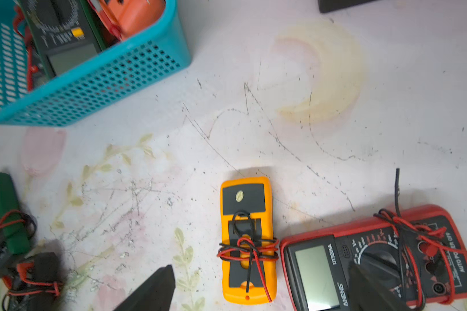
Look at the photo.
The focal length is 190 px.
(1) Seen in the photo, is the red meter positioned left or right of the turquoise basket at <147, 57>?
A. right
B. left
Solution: A. right
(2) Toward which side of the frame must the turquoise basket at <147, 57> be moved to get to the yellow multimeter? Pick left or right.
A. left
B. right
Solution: B. right
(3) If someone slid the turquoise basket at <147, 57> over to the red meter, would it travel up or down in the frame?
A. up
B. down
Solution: B. down
